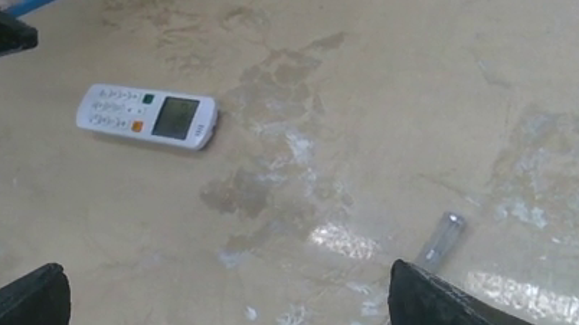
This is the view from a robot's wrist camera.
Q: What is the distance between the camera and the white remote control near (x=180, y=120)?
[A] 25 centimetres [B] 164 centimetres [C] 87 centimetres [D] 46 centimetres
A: [D] 46 centimetres
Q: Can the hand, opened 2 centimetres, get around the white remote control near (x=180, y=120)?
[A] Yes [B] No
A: [B] No
